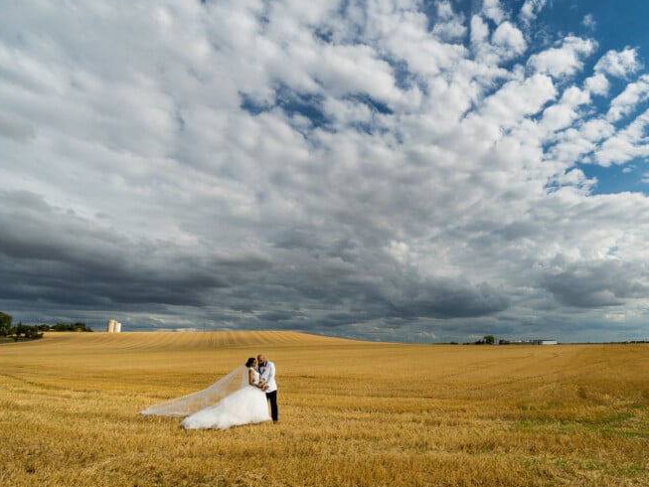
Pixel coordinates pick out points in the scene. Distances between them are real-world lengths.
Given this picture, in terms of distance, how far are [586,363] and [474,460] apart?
145 feet

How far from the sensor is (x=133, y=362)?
63501 millimetres

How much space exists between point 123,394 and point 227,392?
35.0 feet

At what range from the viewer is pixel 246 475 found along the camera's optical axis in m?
9.99

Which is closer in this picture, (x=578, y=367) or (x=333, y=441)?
(x=333, y=441)

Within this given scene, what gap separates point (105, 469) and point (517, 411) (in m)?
16.2

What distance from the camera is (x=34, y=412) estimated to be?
1728 cm

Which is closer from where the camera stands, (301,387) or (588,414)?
(588,414)

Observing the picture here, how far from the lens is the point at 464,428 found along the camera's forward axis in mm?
15779

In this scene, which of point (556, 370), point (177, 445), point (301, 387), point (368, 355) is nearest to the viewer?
point (177, 445)

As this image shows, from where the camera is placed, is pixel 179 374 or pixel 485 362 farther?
pixel 485 362

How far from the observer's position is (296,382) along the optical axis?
33598 mm

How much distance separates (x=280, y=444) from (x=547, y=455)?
23.8 ft

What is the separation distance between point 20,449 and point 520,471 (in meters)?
12.2

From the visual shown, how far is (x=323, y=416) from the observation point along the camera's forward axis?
59.4ft

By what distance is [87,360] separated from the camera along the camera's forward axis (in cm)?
6828

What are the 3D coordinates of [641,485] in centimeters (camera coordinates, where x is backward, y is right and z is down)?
(-978, 683, 523)

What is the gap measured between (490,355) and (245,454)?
66919 millimetres

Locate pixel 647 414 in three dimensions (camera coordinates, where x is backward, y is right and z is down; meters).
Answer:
(-18.24, 13.00, 6.93)

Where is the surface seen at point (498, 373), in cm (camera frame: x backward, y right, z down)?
(-3928, 1508, 1132)

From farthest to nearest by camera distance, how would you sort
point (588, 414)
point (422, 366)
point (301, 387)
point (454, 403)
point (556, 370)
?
point (422, 366), point (556, 370), point (301, 387), point (454, 403), point (588, 414)

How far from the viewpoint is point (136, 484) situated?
9311 millimetres

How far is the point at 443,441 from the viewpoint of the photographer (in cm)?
1360
